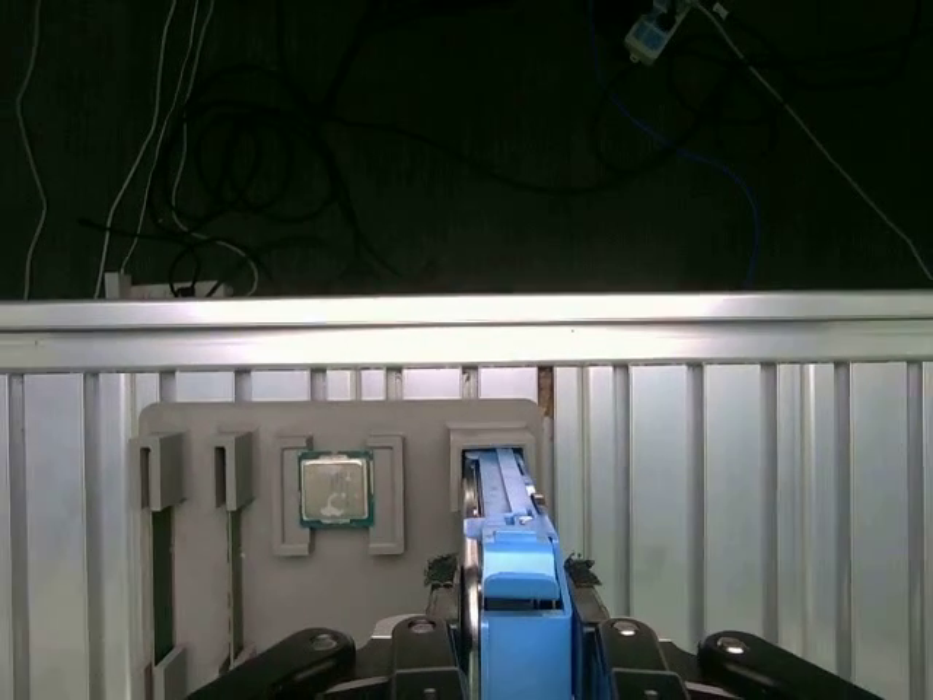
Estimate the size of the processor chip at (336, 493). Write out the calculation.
Actual span ≈ 3.6 cm
Opposite edges: (336, 452), (336, 525)
Span in the image = 525 − 452 = 73 px
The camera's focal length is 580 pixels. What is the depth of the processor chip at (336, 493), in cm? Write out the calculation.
Depth = focal length × actual span ÷ span in the image = 580 × 3.6 ÷ 73 = 28.6 cm
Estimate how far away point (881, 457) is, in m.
0.307
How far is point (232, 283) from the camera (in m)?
1.128
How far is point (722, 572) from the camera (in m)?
0.307
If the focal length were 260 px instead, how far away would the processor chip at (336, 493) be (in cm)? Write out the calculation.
Depth = focal length × actual span ÷ span in the image = 260 × 3.6 ÷ 73 = 12.8 cm
